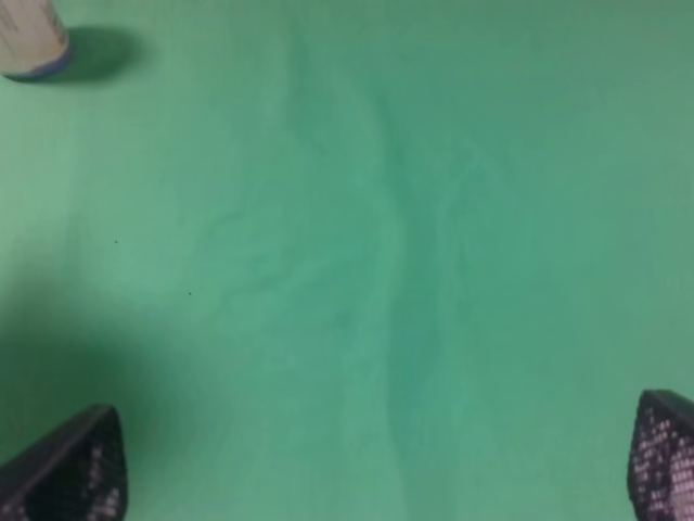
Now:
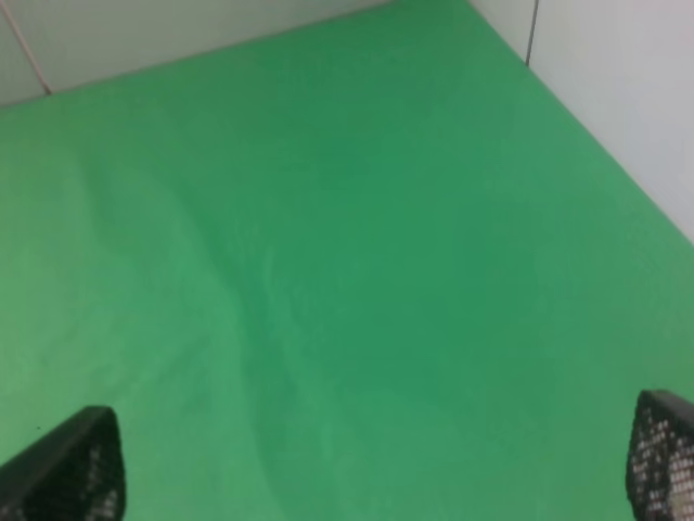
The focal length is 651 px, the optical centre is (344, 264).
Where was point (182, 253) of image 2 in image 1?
[367, 159]
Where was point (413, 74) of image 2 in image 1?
[673, 26]
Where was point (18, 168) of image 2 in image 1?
[231, 25]
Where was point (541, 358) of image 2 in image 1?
out of view
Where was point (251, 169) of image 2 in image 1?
[459, 88]
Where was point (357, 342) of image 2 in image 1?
[524, 309]
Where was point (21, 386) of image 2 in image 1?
[188, 244]
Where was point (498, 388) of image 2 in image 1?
hidden
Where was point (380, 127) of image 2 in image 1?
[616, 77]
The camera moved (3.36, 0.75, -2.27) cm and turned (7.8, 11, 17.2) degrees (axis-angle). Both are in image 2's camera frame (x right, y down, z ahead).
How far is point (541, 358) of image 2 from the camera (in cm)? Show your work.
Same point in image 1: out of view, so can't triangulate
Depth by eye: about 38.9 cm
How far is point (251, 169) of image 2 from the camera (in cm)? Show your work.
Same point in image 1: (459, 88)
Lens distortion: small
Corrected for the turn = (459, 88) rotated by (-7.8, -11, -17.2) degrees = (291, 174)
Parallax in x = 291 - 251 = 40 px
Pixels from centre = 291 - 344 = -53 px
Depth = (focal length * move right - pixels from centre * move ahead) / parallax = (651 * 3.36 - (-53) * (-2.27)) / 40 = (2187.36 - 120.31) / 40 = 2067.05 / 40 = 51.7 cm
